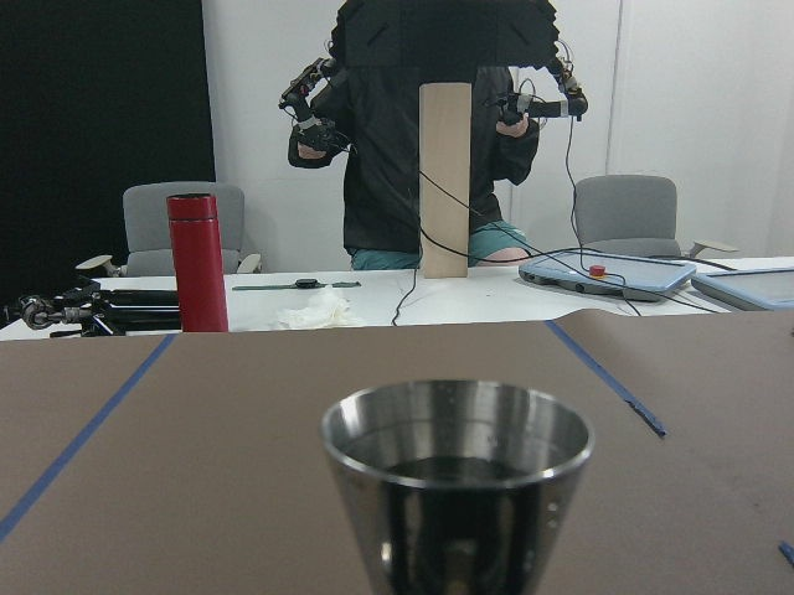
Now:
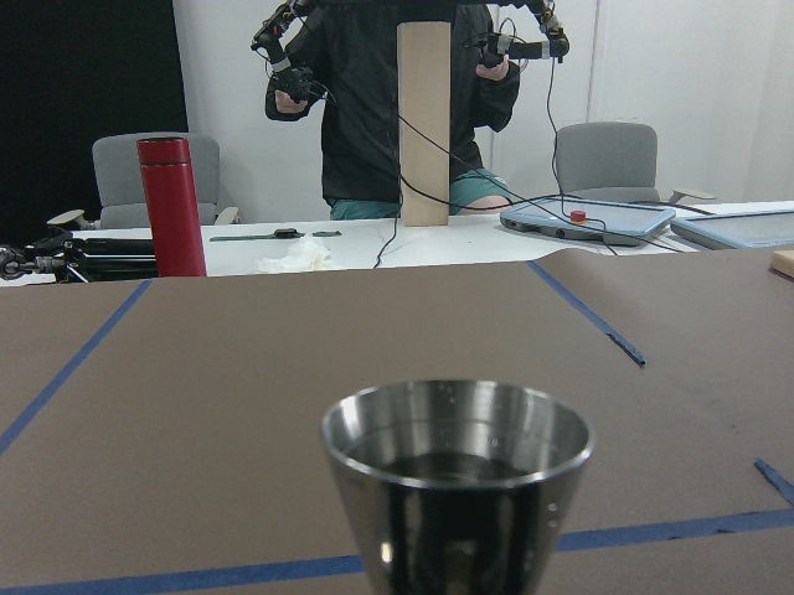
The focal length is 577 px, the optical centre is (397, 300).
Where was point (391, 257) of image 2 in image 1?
[410, 309]
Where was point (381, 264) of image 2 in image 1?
[400, 317]
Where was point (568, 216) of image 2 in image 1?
[587, 270]
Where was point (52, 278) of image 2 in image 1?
[78, 327]
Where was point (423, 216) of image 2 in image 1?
[442, 268]
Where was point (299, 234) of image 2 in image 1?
[320, 285]
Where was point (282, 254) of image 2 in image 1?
[302, 305]
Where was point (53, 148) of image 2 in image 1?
[86, 195]
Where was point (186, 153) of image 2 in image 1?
[213, 209]
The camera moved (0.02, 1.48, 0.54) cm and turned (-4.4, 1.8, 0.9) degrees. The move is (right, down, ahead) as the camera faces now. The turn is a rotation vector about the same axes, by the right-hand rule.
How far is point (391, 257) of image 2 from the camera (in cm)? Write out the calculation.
Same point in image 1: (410, 309)
Lens distortion: small
With the camera's turn undone = (410, 309) rotated by (4.4, -1.8, -0.9) degrees = (392, 265)
Parallax in y = 265 − 257 = 8 px, too small to triangulate
Estimated depth ≈ 102.2 cm
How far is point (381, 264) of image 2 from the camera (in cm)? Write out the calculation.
Same point in image 1: (400, 317)
Lens distortion: small
With the camera's turn undone = (400, 317) rotated by (4.4, -1.8, -0.9) degrees = (382, 273)
Parallax in y = 273 − 264 = 9 px, too small to triangulate
Estimated depth ≈ 98.3 cm
